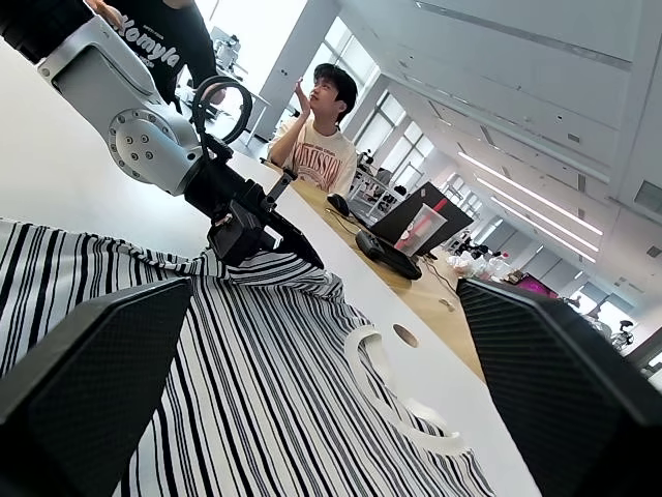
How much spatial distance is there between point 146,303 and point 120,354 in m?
0.013

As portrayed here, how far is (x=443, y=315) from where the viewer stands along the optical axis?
0.712 meters

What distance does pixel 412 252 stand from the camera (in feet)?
3.081

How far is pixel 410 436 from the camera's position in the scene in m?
0.289

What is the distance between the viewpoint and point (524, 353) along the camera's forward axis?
6.8 centimetres

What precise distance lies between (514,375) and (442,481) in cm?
25.2

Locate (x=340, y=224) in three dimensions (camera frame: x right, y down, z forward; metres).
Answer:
(0.034, -0.119, 0.849)

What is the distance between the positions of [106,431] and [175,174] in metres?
0.244

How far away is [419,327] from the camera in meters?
0.540

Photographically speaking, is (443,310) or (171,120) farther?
(443,310)

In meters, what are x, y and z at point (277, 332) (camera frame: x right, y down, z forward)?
(-0.048, 0.062, 0.298)

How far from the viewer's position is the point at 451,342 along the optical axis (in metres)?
0.595

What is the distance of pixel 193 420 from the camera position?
0.183 metres

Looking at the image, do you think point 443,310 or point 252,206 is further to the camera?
point 443,310

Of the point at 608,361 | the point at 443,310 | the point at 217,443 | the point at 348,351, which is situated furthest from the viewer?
the point at 443,310

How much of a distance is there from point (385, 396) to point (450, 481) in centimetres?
8.6

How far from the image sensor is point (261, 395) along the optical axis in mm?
227

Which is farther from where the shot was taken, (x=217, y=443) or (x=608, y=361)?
(x=217, y=443)

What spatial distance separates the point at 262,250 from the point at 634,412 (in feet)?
0.939

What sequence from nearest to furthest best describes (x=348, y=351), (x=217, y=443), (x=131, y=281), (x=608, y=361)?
(x=608, y=361), (x=217, y=443), (x=131, y=281), (x=348, y=351)

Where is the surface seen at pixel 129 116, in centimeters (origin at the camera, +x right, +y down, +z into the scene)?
(-15.4, -11.8, 24.4)

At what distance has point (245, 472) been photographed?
0.176 metres

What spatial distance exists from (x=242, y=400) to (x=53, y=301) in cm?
13.3
